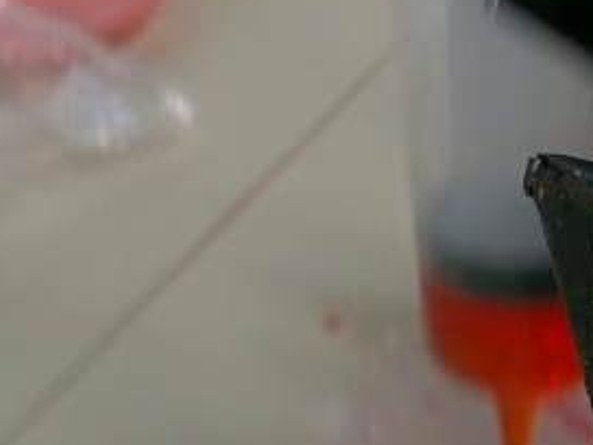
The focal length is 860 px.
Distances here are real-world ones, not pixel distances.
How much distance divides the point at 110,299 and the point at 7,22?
179mm

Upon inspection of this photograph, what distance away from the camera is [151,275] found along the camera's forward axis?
1.272ft

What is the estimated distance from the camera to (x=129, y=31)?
1.714 ft

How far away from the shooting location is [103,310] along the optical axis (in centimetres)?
37.4

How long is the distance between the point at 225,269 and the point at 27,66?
16.8cm

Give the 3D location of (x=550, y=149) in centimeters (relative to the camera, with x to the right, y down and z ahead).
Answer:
(4.6, -1.4, 16.5)

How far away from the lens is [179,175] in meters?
0.436

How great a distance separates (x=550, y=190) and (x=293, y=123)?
1.201ft

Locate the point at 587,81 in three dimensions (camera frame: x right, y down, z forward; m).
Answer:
(0.050, -0.025, 0.156)

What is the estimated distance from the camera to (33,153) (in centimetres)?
43.5

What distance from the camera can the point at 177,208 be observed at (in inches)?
16.51

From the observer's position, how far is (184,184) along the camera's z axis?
0.431 meters

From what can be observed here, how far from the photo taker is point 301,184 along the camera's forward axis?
0.426 metres

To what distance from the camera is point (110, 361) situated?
0.355 meters

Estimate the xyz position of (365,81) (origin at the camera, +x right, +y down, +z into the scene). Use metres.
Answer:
(0.037, -0.079, 0.485)
